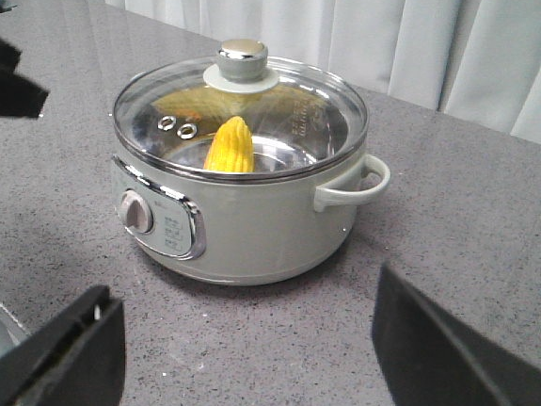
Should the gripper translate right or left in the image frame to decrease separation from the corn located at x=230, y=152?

Left

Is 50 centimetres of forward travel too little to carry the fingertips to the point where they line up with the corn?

No

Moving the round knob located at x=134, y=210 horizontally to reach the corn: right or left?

Right

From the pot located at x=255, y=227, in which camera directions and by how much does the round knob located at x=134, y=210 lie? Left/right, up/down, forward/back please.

Left by 10.1 centimetres, up by 1.2 centimetres, forward by 2.2 centimetres

